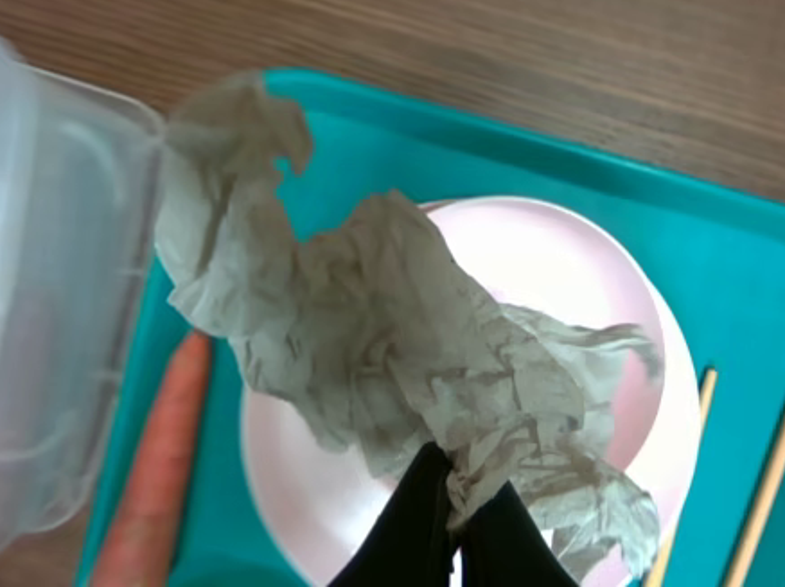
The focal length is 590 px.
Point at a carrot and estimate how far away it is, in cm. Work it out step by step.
Pixel: (135, 559)
Edge pixels: (136, 456), (188, 473)
Size in pixels = √((188 − 136)² + (473 − 456)²) = 55 px
Actual size ≈ 2.2 cm
Distance = focal length × actual size ÷ size in pixels = 590 × 2.2 ÷ 55 = 23.6 cm
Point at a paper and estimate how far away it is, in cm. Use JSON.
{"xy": [370, 334], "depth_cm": 11.3}
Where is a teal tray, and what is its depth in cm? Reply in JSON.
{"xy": [762, 273], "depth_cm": 25.5}
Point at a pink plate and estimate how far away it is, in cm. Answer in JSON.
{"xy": [546, 261], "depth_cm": 20.4}
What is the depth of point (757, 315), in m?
0.26
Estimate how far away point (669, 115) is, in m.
0.25
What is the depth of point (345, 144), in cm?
24.7
